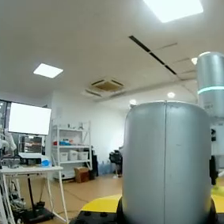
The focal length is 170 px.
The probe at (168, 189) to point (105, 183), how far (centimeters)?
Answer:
about 446.7 centimeters
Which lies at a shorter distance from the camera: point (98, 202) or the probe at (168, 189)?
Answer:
the probe at (168, 189)
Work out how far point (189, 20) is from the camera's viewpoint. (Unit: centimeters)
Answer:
about 191.1 centimeters
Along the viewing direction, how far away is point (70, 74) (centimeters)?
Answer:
about 393.6 centimeters
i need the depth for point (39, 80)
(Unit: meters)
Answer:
about 4.150 meters
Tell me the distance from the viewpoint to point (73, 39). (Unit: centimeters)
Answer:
about 262.1 centimeters
